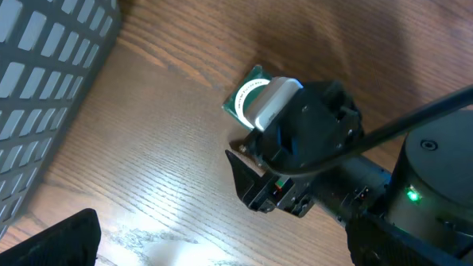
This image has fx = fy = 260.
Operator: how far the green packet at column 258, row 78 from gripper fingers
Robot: 21.8 centimeters.
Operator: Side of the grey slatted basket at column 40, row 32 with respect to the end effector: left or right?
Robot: Left.
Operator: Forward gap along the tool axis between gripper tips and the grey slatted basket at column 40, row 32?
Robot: 11.8 centimeters.
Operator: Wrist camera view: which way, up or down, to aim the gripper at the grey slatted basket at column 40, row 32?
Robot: Up.
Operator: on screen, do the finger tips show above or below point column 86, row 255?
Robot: Above.
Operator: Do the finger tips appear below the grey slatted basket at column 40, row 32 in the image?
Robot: Yes.
